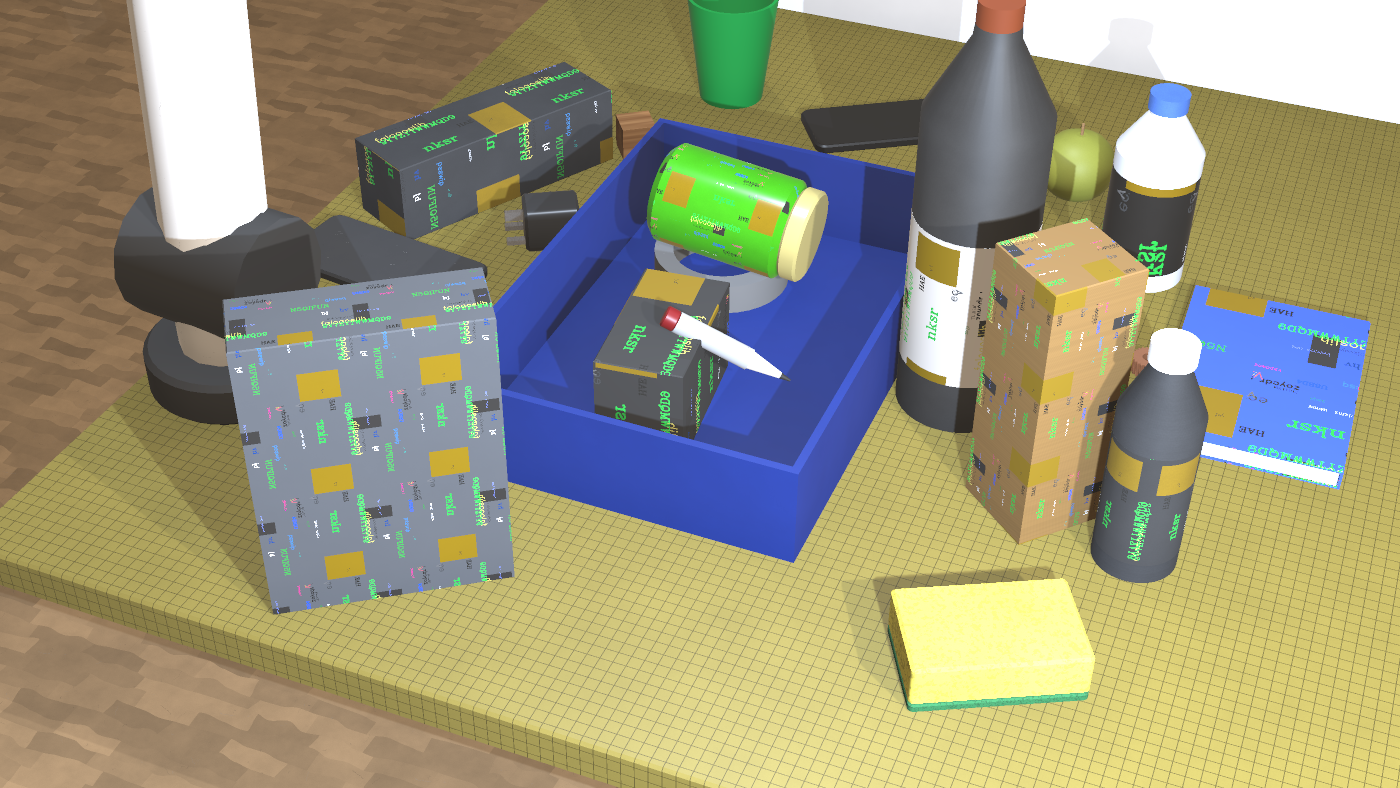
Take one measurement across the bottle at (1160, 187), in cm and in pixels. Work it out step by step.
Actual size ≈ 6.6 cm
Endpoints: (1110, 178), (1197, 195)
Apparent size = √((1197 - 1110)² + (195 - 178)²) = 89 px
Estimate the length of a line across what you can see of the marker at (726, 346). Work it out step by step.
Actual size ≈ 9.9 cm
Endpoints: (663, 314), (790, 380)
Apparent size = √((790 - 663)² + (380 - 314)²) = 143 px
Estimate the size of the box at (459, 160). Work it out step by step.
Actual size ≈ 22.4 cm
Endpoints: (362, 196), (611, 105)
Apparent size = √((611 - 362)² + (196 - 105)²) = 265 px
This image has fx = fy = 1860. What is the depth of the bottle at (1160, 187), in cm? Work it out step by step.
Distance = focal length · actual size / apparent size = 1860 · 6.6 / 89 = 137.9 cm
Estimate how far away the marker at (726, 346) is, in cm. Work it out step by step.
Distance = focal length · actual size / apparent size = 1860 · 9.9 / 143 = 128.8 cm
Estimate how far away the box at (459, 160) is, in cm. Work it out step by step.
Distance = focal length · actual size / apparent size = 1860 · 22.4 / 265 = 157.2 cm
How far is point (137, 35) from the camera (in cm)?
118.1
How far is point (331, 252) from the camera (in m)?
1.48
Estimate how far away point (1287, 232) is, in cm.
152.9
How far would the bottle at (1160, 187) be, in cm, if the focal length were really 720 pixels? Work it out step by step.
Distance = focal length · actual size / apparent size = 720 · 6.6 / 89 = 53.4 cm
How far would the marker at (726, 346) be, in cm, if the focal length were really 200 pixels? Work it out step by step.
Distance = focal length · actual size / apparent size = 200 · 9.9 / 143 = 13.8 cm
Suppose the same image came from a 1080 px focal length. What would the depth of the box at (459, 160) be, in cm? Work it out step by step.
Distance = focal length · actual size / apparent size = 1080 · 22.4 / 265 = 91.3 cm
